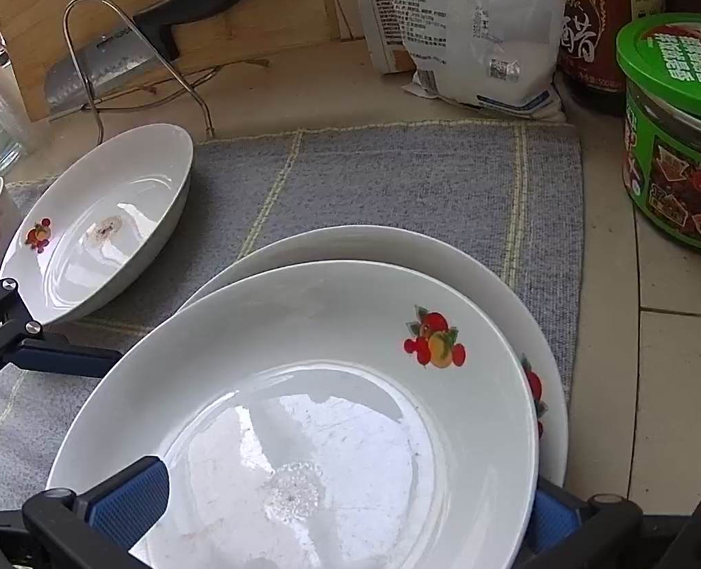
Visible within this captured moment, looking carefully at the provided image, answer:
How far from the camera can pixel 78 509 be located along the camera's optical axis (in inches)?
3.41

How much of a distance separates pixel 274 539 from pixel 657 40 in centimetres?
24.8

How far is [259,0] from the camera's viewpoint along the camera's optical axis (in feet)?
0.95

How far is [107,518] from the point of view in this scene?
9.2cm

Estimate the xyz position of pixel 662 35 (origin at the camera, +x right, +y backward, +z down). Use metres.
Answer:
(0.139, -0.178, -0.117)

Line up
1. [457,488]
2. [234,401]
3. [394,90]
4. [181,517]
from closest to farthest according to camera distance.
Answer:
[457,488] → [181,517] → [234,401] → [394,90]

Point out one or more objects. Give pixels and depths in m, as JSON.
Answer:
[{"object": "cleaver", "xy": [160, 35], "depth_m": 0.317}, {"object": "white fruit-print plate", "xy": [297, 426], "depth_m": 0.165}, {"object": "grey mat", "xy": [387, 178], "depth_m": 0.279}]

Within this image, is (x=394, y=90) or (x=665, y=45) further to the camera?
(x=394, y=90)

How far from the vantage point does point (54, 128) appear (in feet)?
1.81

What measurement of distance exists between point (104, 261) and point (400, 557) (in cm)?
27.7

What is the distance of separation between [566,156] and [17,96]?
59.1 centimetres

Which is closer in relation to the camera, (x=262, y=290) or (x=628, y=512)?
(x=628, y=512)

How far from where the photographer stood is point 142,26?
315 mm

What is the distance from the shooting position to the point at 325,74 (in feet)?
1.23

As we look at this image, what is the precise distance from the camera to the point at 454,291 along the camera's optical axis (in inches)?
5.99

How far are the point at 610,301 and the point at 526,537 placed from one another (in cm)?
12.9

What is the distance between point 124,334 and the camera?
27.3 cm

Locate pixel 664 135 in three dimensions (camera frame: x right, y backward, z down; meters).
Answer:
(0.123, -0.168, -0.063)
